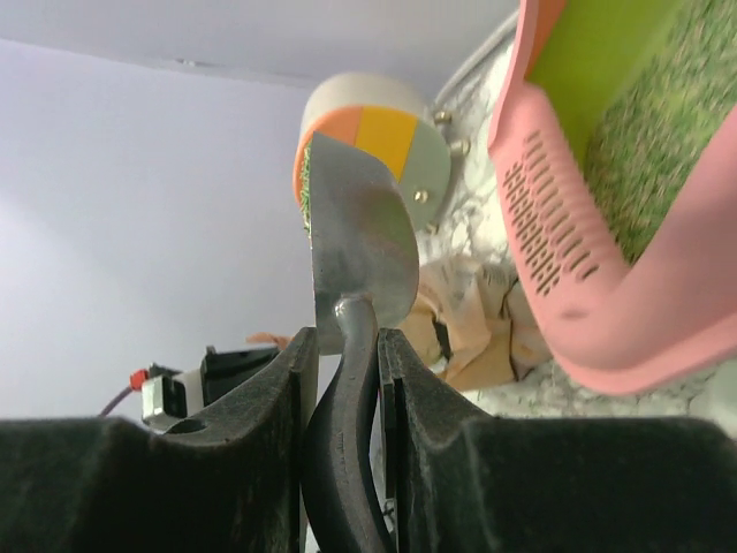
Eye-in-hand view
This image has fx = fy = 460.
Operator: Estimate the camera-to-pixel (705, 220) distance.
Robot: ~0.156 m.
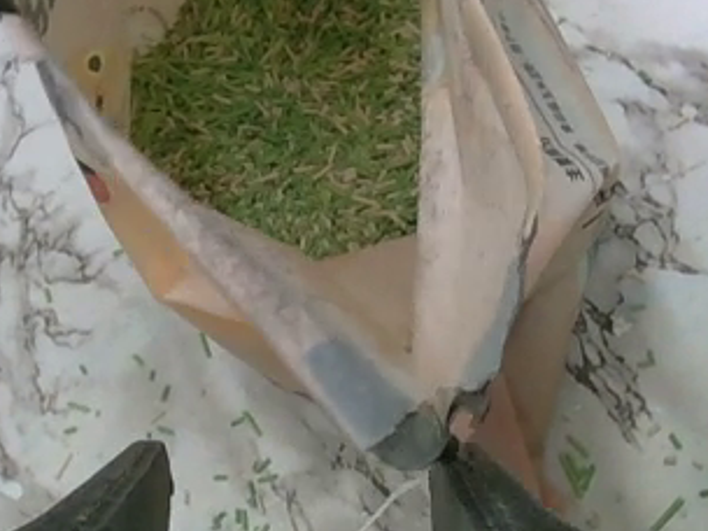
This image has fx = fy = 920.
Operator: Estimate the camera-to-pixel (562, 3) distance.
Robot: ~0.348 m.
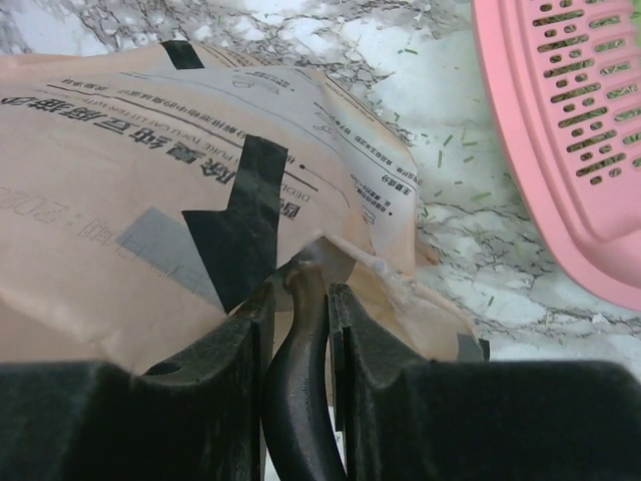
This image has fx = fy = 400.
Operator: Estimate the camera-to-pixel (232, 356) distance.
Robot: ~0.080 m.
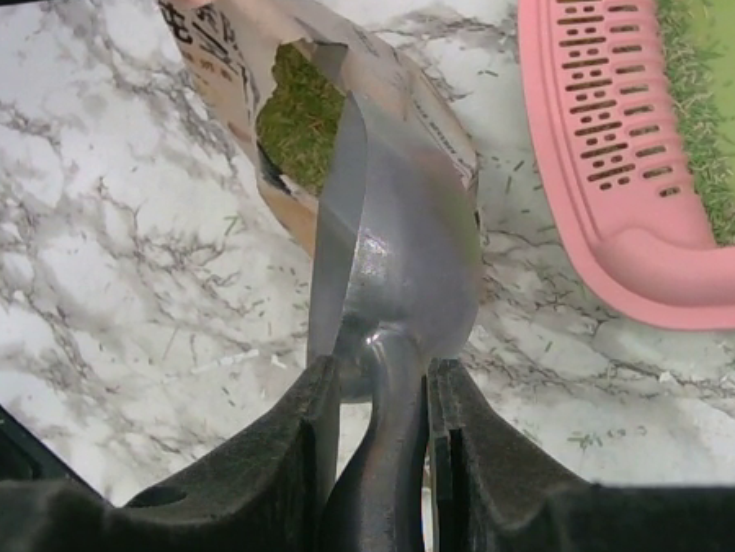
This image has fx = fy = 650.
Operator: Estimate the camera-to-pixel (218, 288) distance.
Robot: ~0.523 m.
